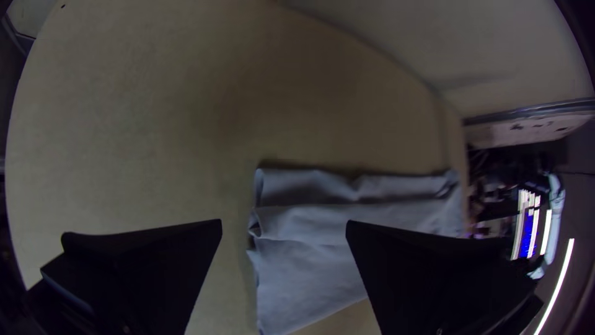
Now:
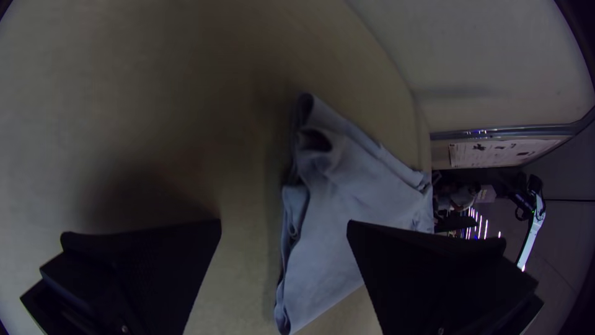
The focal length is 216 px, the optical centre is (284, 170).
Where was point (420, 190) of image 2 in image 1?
[442, 195]
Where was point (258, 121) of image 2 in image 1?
[221, 203]
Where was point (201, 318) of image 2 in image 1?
[201, 325]
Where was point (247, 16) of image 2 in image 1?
[197, 113]
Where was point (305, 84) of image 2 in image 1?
[266, 152]
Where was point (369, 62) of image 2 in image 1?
[359, 81]
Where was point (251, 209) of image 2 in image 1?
[226, 262]
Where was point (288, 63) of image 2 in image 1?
[244, 141]
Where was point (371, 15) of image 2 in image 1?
[357, 24]
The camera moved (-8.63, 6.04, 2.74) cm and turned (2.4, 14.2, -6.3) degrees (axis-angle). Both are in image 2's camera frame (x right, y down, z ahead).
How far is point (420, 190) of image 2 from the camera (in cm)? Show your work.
Same point in image 1: (442, 195)
Lens distortion: too large to triangulate
Estimated depth ≈ 48.0 cm
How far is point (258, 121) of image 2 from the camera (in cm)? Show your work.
Same point in image 1: (221, 203)
Lens distortion: small
Without the rotation = (221, 203) rotated by (-2.4, -14.2, 6.3) degrees = (152, 206)
Parallax in x = 152 − 258 = -106 px
Pixels from centre = 152 − 284 = -132 px
Depth = (focal length × move right − pixels from centre × move ahead) / parallax = (216 × (-8.63) − (-132) × 2.74) / (-106) = (-1864.08 − (-361.68)) / (-106) = -1502.4 / (-106) = 14.2 cm
